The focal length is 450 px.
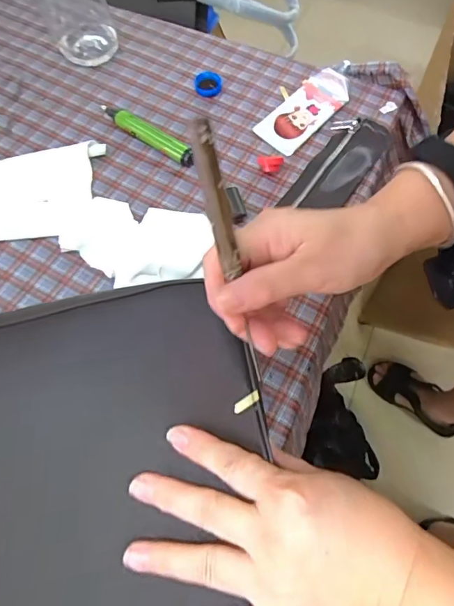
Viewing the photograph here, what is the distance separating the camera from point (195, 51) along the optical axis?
19.85 inches

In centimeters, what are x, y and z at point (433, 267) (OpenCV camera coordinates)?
(14.0, -2.4, 28.6)

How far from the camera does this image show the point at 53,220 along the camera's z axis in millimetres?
441

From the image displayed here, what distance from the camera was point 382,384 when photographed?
1.060 metres

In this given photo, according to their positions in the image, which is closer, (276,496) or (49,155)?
(276,496)

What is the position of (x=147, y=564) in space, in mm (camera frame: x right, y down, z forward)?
(-39, 135, 271)

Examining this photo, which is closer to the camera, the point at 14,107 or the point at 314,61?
the point at 14,107

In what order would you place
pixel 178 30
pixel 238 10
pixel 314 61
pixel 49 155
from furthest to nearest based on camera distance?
pixel 314 61, pixel 238 10, pixel 178 30, pixel 49 155

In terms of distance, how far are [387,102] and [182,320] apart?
346mm

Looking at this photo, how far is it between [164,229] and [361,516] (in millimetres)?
281

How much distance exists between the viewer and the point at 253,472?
0.262 metres

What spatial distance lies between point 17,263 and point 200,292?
21.0cm

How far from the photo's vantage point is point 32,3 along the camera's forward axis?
1.812ft

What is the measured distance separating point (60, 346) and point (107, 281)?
0.326ft

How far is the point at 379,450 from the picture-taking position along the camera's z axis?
1050 mm

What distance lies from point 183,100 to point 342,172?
0.199m

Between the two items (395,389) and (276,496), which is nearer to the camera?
(276,496)

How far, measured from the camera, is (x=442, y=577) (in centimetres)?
22.1

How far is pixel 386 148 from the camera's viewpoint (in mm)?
436

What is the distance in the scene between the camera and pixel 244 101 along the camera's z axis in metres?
0.475

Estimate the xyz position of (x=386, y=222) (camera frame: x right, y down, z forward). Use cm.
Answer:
(9.0, -4.6, 24.1)

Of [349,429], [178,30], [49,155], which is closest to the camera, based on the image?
[49,155]

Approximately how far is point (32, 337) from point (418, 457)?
0.960m
